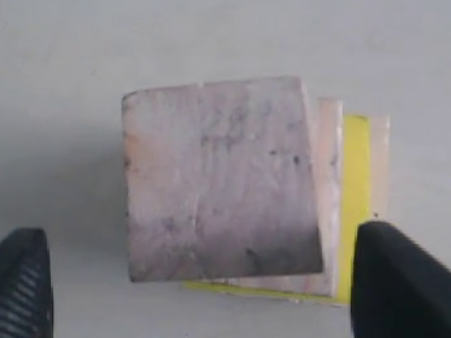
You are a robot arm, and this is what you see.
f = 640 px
Distance from the claw tips to the yellow strip at (356, 189) is estimated at 11 cm.
